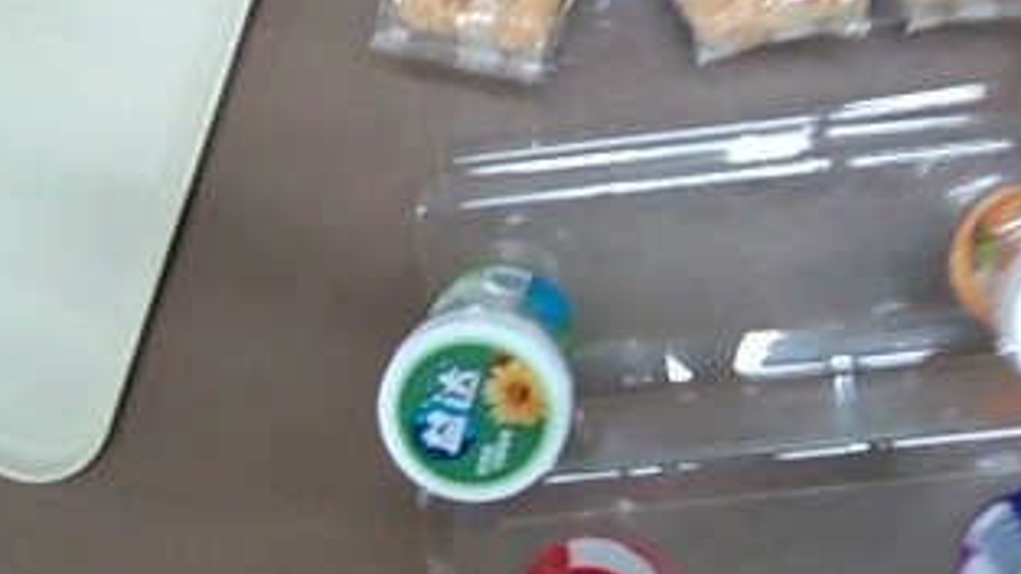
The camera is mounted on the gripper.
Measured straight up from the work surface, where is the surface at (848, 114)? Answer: 0.0 centimeters
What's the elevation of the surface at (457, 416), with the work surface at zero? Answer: 17.1 centimeters
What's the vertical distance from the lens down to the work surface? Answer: 51.7 centimeters
